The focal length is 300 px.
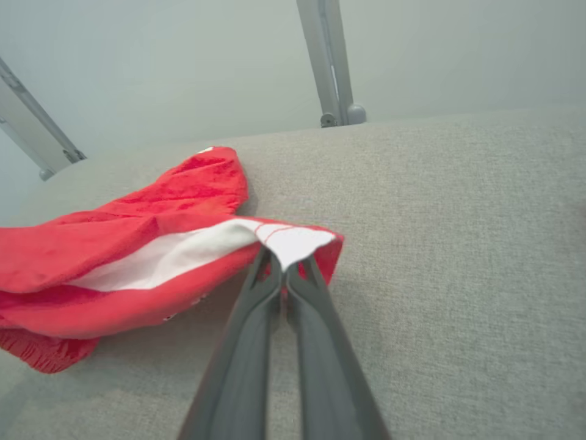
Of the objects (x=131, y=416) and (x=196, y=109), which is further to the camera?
(x=196, y=109)

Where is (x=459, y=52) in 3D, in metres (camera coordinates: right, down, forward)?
(0.260, -0.260, 0.475)

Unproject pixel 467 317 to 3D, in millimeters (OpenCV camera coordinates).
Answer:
(100, 56, 177)

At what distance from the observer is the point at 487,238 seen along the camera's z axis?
0.21 m

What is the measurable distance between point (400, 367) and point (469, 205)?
0.430ft

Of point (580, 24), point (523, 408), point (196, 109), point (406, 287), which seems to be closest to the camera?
point (523, 408)

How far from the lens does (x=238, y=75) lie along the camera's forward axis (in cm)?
58.1

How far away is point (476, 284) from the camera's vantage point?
0.19 m

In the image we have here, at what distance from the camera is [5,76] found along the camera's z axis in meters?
0.74

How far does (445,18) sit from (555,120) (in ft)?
0.90

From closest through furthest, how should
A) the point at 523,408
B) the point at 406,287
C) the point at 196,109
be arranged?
the point at 523,408 → the point at 406,287 → the point at 196,109

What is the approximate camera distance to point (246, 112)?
2.113 feet

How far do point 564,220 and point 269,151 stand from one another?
0.28 metres

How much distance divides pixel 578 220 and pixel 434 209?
8.6 cm

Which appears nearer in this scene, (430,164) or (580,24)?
(430,164)

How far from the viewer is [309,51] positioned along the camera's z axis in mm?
519

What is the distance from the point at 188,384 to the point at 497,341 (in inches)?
7.25

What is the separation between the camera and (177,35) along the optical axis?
548 mm

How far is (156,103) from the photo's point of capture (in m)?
0.69

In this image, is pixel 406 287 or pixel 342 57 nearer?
pixel 406 287

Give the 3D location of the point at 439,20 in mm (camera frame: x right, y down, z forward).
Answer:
(217, -297, 450)

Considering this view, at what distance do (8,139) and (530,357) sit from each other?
46.68 inches

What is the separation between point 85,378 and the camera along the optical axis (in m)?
0.22
